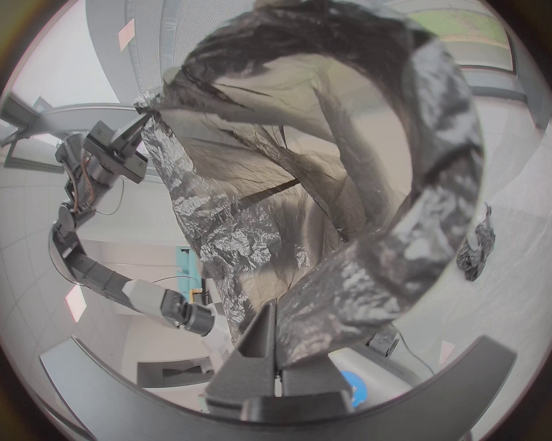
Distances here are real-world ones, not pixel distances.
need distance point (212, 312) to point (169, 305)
Around 4.7 inches.
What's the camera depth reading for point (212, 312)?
Around 13.9 inches.
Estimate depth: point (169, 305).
Around 11.2 inches.
